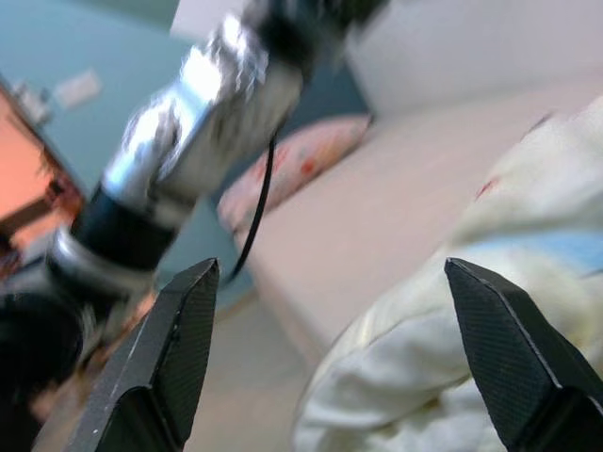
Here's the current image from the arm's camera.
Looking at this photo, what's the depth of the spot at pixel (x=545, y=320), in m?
The camera is 0.078 m from the spot at pixel (x=545, y=320).
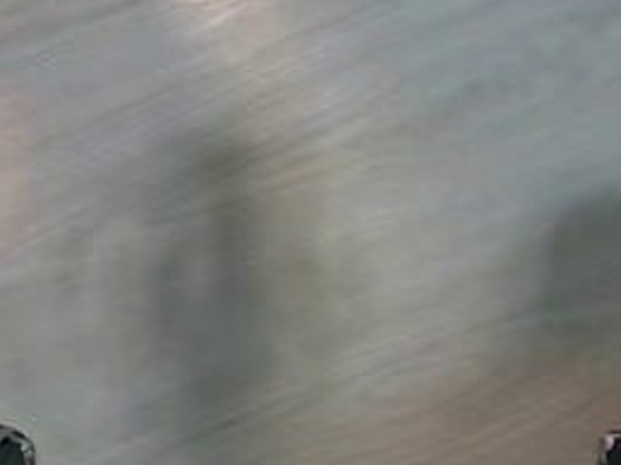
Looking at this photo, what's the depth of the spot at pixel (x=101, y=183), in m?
The camera is 0.545 m from the spot at pixel (x=101, y=183).
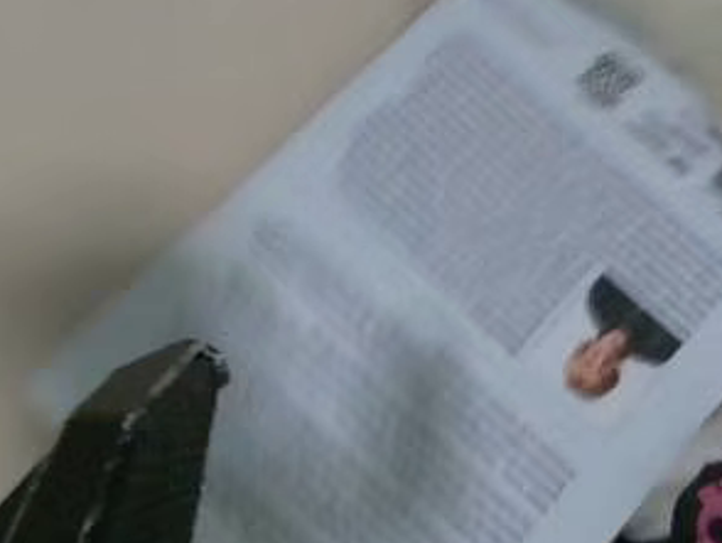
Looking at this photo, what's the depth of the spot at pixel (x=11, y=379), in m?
The camera is 0.269 m from the spot at pixel (x=11, y=379).
